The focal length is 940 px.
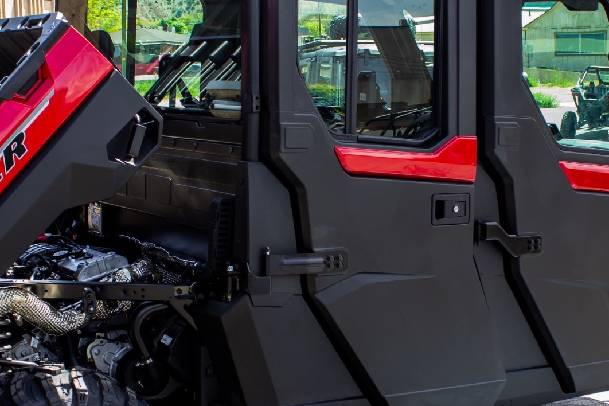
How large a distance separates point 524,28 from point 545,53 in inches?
7.7

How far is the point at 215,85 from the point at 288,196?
0.64 meters

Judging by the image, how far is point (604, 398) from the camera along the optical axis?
6194 millimetres

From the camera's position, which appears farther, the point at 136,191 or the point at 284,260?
the point at 136,191

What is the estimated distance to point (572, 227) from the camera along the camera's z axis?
173 inches

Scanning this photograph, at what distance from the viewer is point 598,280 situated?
453cm

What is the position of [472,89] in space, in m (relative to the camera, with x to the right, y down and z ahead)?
(0.69, -0.47, 4.00)

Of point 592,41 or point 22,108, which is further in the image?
point 592,41

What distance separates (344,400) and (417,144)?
1087mm

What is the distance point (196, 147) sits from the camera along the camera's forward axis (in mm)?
3939

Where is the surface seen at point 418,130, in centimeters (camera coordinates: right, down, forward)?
(47, -30, 395)

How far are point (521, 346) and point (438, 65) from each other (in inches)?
52.9

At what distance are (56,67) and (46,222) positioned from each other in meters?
0.52

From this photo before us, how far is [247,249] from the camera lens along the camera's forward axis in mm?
3499

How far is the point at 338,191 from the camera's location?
366cm

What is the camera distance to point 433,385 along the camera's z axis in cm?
400

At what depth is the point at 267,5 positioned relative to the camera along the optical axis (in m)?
3.45

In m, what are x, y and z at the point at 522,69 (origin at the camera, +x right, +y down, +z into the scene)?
(0.93, -0.57, 4.15)

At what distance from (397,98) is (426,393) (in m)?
1.25

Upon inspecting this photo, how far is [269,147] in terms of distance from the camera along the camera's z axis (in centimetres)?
348

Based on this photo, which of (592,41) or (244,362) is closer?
(244,362)
